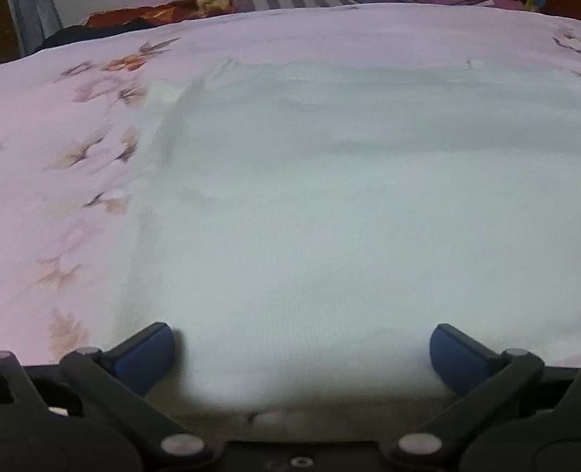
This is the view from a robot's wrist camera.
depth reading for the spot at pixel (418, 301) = 16cm
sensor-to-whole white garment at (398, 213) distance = 19cm
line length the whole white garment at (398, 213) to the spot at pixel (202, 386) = 12cm
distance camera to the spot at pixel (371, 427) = 12cm
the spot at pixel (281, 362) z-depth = 14cm
